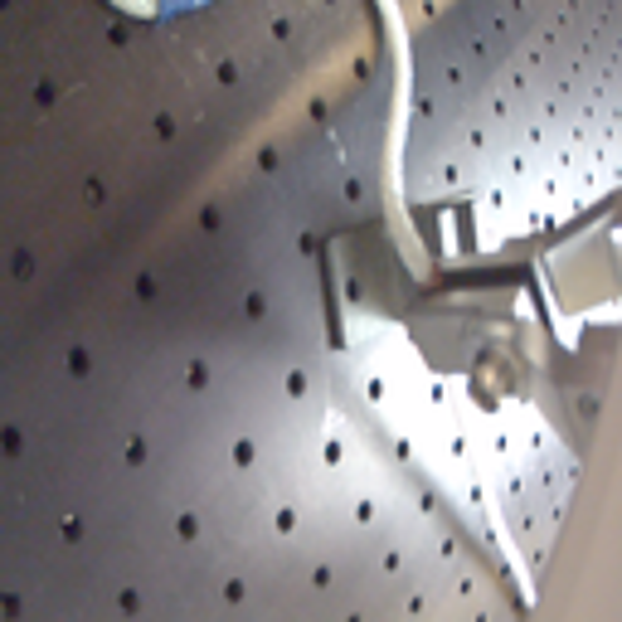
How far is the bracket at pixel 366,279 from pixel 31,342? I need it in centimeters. Around 10.9 cm.
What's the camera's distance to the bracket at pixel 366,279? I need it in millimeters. The camera is 177 mm from the bracket at pixel 366,279.
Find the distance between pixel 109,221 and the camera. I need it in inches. It's 5.1 in away.
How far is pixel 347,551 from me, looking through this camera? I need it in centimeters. The depth is 17.9 cm.
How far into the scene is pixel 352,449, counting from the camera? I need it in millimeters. 179 mm or so.
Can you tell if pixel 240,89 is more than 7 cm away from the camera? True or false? true
